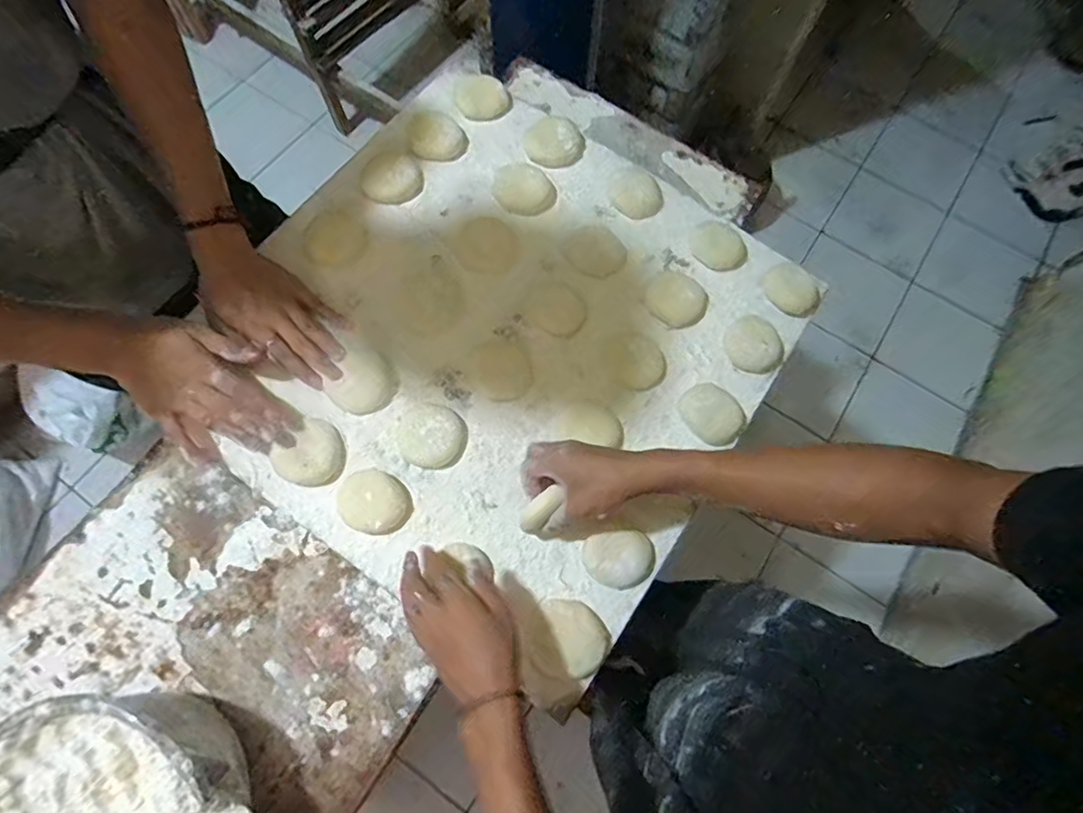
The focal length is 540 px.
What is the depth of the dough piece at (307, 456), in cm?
56.0
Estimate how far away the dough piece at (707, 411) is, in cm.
59.5
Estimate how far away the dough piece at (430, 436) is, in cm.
57.1
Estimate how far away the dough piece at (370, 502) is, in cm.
54.4
